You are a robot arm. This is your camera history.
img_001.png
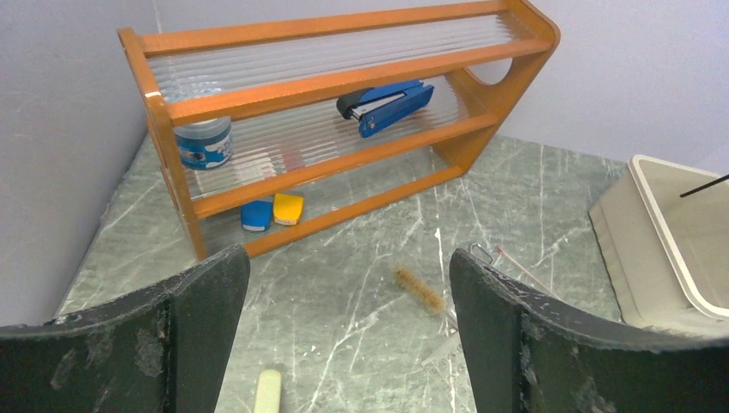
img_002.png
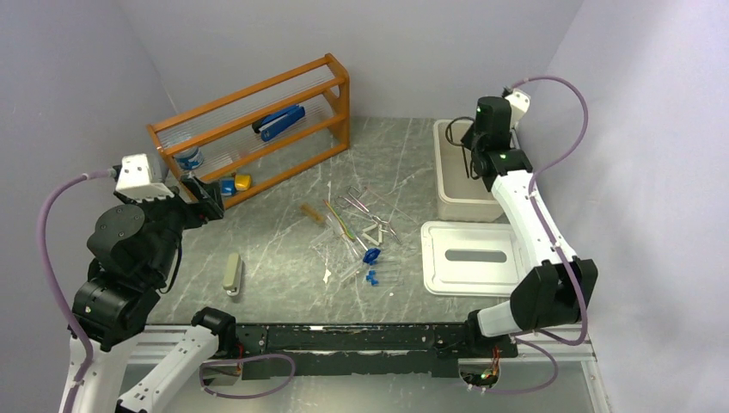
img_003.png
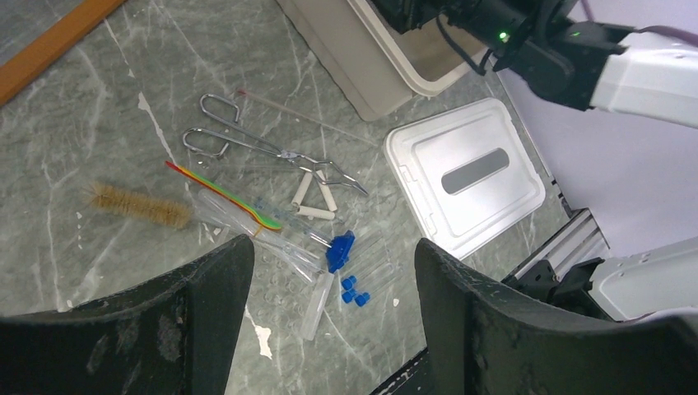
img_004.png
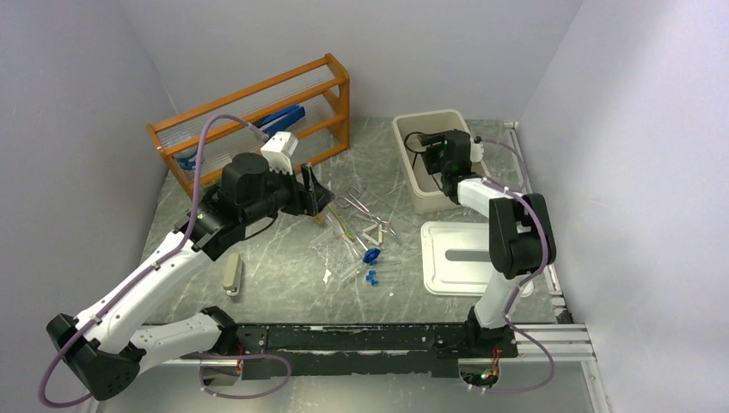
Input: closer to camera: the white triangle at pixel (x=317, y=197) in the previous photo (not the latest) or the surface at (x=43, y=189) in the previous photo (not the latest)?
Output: surface at (x=43, y=189) in the previous photo (not the latest)
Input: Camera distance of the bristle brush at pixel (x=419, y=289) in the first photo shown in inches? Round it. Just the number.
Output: 21
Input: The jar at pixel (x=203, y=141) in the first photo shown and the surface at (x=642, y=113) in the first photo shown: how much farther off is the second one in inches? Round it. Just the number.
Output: 15
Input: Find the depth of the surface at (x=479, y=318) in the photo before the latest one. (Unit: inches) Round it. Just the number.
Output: 3
